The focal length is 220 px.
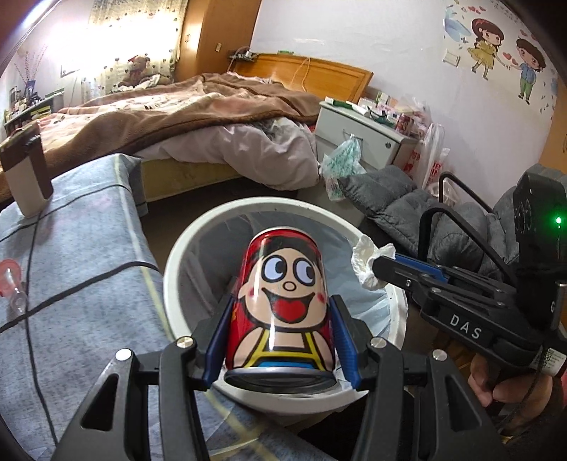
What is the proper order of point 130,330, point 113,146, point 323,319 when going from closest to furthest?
point 323,319 → point 130,330 → point 113,146

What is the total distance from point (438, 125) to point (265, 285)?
3.649ft

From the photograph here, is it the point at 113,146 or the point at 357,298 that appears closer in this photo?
the point at 357,298

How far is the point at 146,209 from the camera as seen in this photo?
0.508m

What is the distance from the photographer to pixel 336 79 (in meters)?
1.034

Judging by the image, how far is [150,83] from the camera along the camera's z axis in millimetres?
1540

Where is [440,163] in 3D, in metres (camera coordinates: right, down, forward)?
(0.761, -0.380, 0.777)

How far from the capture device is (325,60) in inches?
40.55

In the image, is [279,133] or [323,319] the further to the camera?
[279,133]

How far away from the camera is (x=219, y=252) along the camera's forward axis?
0.855ft

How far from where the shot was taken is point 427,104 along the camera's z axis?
2.582 feet

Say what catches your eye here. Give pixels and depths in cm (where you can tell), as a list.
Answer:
- bin [184,255]: 18.9 cm
- desk [82,248]
- can [283,301]: 9.0 cm

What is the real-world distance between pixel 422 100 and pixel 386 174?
0.695m

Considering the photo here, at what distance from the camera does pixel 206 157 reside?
26.44 inches

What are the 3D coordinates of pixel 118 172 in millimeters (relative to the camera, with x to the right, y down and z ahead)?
(-267, -118, 272)

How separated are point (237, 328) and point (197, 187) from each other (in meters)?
0.761

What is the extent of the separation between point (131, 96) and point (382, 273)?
2.002 metres

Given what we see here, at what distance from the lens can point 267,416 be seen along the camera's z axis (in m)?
0.123
